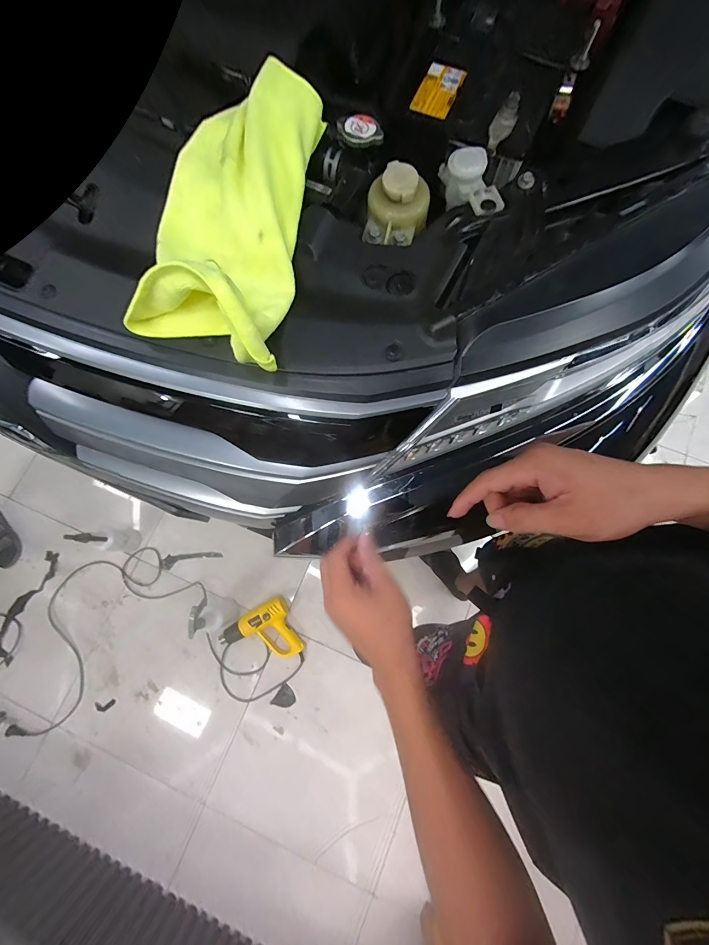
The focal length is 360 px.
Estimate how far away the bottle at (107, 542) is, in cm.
123.9
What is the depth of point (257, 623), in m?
1.227
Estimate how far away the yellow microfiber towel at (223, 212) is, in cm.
37.9
